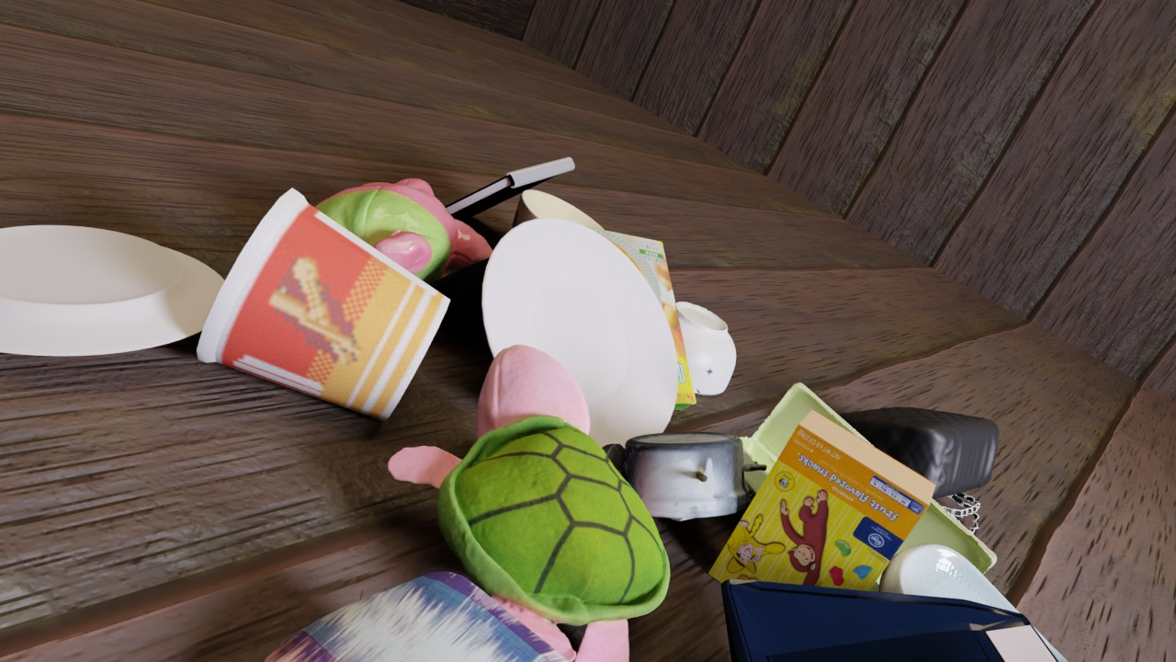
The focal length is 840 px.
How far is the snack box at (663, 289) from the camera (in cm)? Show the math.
Edges: (609, 230), (691, 406)
True span ≈ 17.6 cm
Span in pixels = √((691 − 609)² + (406 − 230)²) = 194 px
Distance from the camera = focal length × true span ÷ span in pixels = 840 × 17.6 ÷ 194 = 76.2 cm
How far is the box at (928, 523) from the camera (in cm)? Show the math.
Edges: (783, 396), (985, 572)
True span ≈ 19.4 cm
Span in pixels = √((985 − 783)² + (572 − 396)²) = 268 px
Distance from the camera = focal length × true span ÷ span in pixels = 840 × 19.4 ÷ 268 = 60.8 cm
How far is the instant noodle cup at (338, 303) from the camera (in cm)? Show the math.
Edges: (231, 266), (416, 372)
True span ≈ 14.1 cm
Span in pixels = √((416 − 231)² + (372 − 266)²) = 213 px
Distance from the camera = focal length × true span ÷ span in pixels = 840 × 14.1 ÷ 213 = 55.6 cm
